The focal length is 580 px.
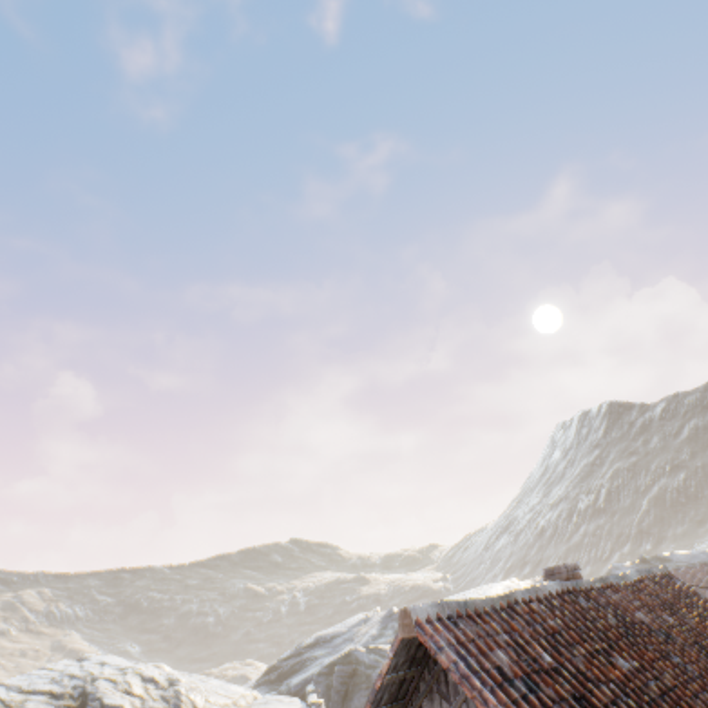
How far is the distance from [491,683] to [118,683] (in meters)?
30.7

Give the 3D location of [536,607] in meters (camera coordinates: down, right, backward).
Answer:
(3.72, 2.75, -8.26)

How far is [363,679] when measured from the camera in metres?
34.7

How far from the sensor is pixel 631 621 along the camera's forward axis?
345 inches

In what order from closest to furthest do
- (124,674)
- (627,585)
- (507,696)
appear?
(507,696)
(627,585)
(124,674)

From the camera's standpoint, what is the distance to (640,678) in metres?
7.33

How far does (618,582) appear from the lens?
33.4 ft

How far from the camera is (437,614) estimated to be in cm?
716

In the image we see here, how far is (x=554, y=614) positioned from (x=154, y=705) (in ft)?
91.6

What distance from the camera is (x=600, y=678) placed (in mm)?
7028

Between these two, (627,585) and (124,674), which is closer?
(627,585)

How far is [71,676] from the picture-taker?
31.7m

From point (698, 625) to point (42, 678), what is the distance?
32.6m

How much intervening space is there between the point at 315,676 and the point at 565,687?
115 ft

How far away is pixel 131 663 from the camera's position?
36010 mm

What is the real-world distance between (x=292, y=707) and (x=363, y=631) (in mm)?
11073

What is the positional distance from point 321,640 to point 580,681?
4143 centimetres

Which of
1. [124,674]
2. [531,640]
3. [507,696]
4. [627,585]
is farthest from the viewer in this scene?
[124,674]

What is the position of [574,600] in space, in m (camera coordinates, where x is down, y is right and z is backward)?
(3.88, 3.54, -8.78)

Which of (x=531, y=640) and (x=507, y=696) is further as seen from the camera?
(x=531, y=640)

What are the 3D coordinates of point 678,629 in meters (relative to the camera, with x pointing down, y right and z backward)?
(4.63, 5.50, -9.15)

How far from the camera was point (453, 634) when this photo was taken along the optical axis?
690cm
